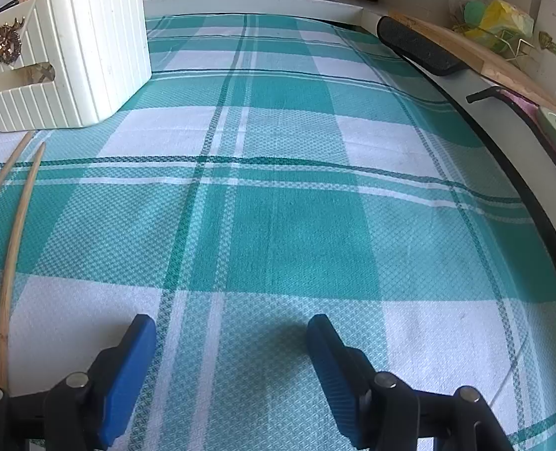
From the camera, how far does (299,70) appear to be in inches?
12.62

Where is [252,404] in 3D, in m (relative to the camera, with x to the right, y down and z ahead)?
(-0.007, 0.066, 0.100)

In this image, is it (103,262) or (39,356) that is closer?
(39,356)

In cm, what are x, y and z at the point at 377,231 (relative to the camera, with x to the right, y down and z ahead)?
(5.6, 0.3, 16.4)

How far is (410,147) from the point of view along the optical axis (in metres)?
0.231

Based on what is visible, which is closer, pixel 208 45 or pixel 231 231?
pixel 231 231

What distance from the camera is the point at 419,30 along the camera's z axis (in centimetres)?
36.0

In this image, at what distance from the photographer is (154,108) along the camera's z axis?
236 millimetres

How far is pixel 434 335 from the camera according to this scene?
125mm

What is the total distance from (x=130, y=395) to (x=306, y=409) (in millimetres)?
64

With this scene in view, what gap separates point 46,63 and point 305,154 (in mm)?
215

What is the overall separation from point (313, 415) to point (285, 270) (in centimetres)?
6.6

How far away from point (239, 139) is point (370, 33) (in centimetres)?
54.1

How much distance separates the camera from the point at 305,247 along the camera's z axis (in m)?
0.151

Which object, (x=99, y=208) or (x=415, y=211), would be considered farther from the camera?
(x=415, y=211)

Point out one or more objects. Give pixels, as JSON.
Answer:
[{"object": "cutting board", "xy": [484, 49]}]

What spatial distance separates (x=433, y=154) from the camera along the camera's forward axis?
0.757 ft

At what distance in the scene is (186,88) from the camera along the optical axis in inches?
10.37
